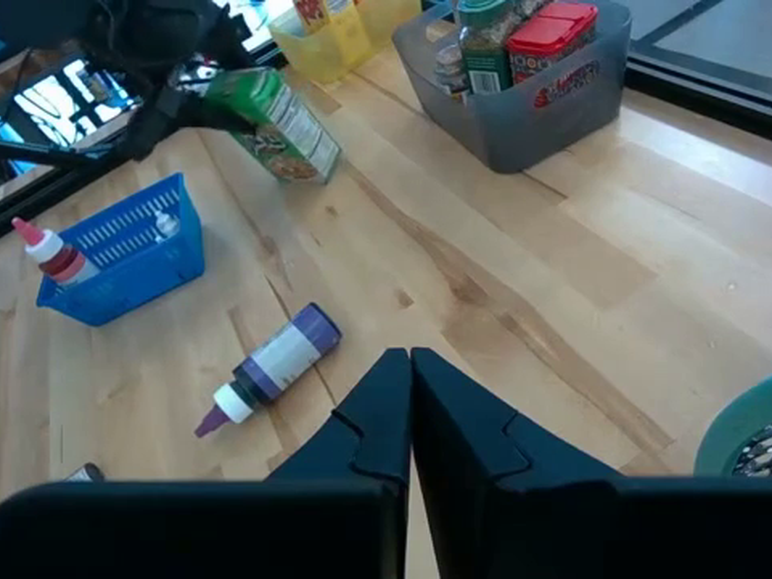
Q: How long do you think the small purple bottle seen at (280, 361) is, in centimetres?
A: About 12.1 centimetres.
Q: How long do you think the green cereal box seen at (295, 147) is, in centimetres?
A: About 13.2 centimetres.
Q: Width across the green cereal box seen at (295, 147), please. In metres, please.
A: Maybe 0.069 metres.
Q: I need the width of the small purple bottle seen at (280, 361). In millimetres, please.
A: My estimate is 34 millimetres.
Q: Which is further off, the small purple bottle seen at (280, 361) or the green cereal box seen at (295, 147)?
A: It's the green cereal box.
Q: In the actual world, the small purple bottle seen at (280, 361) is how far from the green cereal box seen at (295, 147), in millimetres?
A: Looks like 223 millimetres.
